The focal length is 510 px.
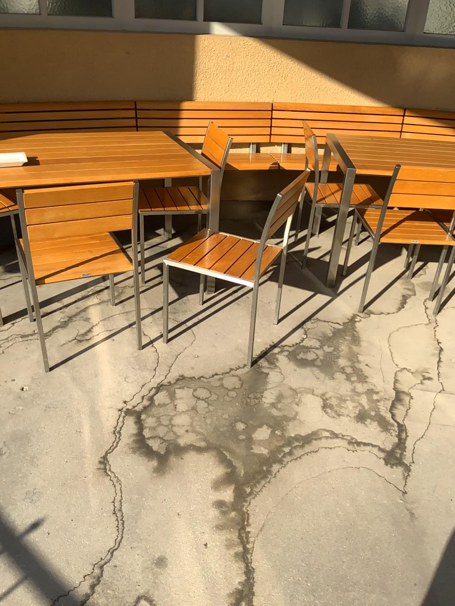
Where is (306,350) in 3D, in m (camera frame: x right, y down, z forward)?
(0.39, 0.25, 2.56)

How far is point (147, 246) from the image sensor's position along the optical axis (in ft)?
11.1

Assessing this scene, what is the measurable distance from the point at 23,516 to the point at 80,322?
1.15m

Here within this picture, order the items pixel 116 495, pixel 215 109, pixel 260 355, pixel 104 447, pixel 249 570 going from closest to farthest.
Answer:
pixel 249 570 < pixel 116 495 < pixel 104 447 < pixel 260 355 < pixel 215 109

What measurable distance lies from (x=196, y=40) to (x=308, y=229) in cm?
165

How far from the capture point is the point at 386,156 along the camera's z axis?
12.6 ft

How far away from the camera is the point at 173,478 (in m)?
1.82

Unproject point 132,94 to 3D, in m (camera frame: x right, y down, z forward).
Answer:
(-0.72, -1.56, 3.84)

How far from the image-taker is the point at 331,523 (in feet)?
5.55

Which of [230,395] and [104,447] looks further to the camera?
[230,395]

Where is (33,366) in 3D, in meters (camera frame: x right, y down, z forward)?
(-0.89, 0.30, 2.31)

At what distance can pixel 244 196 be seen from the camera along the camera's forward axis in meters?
4.29

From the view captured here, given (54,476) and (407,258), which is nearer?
(54,476)

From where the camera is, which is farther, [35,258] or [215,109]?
[215,109]

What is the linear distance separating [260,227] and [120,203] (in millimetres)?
2233

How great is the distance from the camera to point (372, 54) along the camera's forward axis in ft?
13.1

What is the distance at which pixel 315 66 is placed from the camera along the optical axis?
13.2 feet

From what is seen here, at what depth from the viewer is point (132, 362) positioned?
2.38 metres

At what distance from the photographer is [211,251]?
244 cm

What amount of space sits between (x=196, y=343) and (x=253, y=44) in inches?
102

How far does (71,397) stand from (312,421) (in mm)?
1022

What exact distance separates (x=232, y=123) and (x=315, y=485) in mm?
3081

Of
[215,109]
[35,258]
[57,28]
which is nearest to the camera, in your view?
[35,258]
